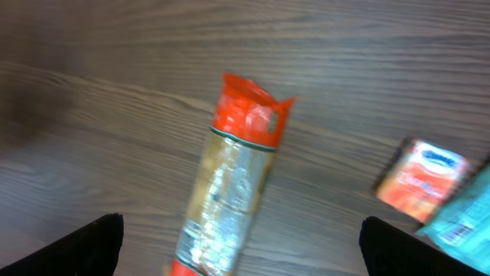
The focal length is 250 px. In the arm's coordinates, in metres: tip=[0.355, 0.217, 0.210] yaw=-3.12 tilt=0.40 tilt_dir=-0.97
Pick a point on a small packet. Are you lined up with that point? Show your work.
Small packet: at (426, 175)
Where the gripper would land: (283, 149)
Gap right in the image ~ 0.144 m
Gap up in the image ~ -0.016 m
Image right, in the arm's axes = (cos(yaw), sin(yaw)) = (cos(-3.12), sin(-3.12)) = (-1.000, -0.022)
Image up, in the arm's axes = (-sin(yaw), cos(yaw)) = (0.022, -1.000)
Move = gap right * image right + gap up * image up = 0.144 * (-1.000, -0.022) + (-0.016) * (0.022, -1.000) = (-0.144, 0.013) m
Goal = tip + move = (0.355, 0.217) + (-0.144, 0.013) = (0.211, 0.230) m
Length of the move = sqrt((-0.144)**2 + 0.013**2) = 0.145 m
Lined up (within 0.02 m)? 0.145 >= 0.02, so no
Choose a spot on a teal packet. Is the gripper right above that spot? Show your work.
Teal packet: at (458, 228)
Where the gripper would land: (283, 149)
Gap right in the image ~ 0.179 m
Gap up in the image ~ -0.071 m
Image right, in the arm's axes = (cos(yaw), sin(yaw)) = (cos(-3.12), sin(-3.12)) = (-1.000, -0.022)
Image up, in the arm's axes = (-sin(yaw), cos(yaw)) = (0.022, -1.000)
Move = gap right * image right + gap up * image up = 0.179 * (-1.000, -0.022) + (-0.071) * (0.022, -1.000) = (-0.181, 0.067) m
Goal = tip + move = (0.355, 0.217) + (-0.181, 0.067) = (0.174, 0.284) m
Length of the move = sqrt((-0.181)**2 + 0.067**2) = 0.193 m
Lined up (within 0.02 m)? 0.193 >= 0.02, so no
